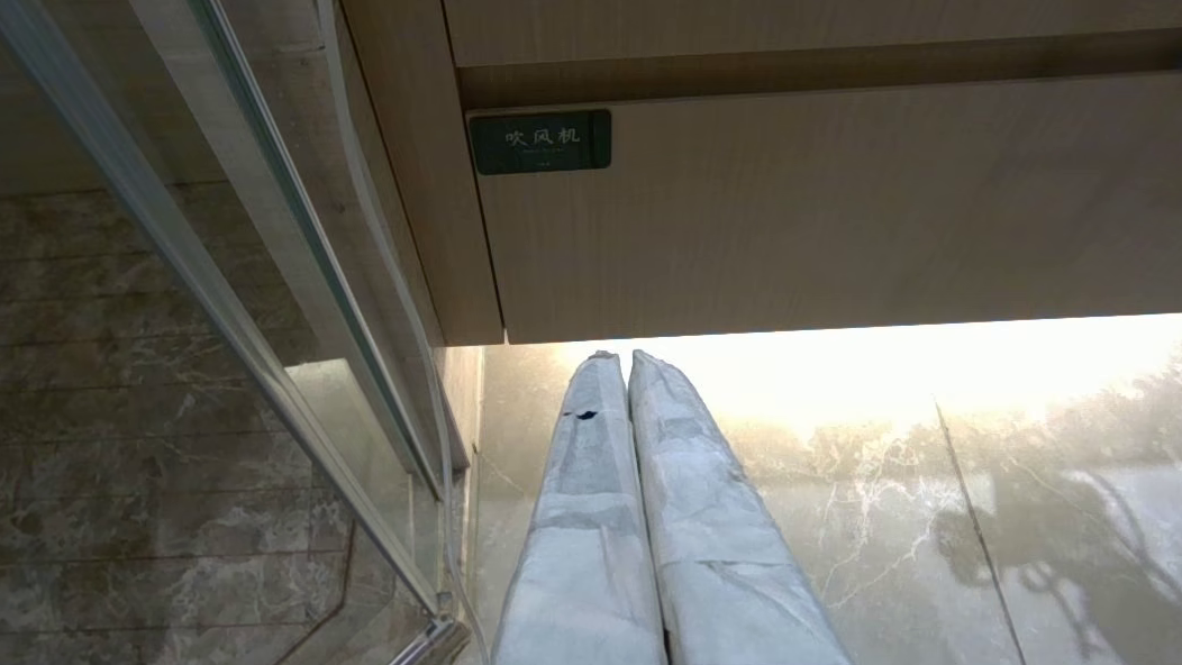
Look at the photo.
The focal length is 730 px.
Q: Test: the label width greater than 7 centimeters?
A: no
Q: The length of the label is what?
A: 9.0 centimeters
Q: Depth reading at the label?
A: 46.1 centimeters
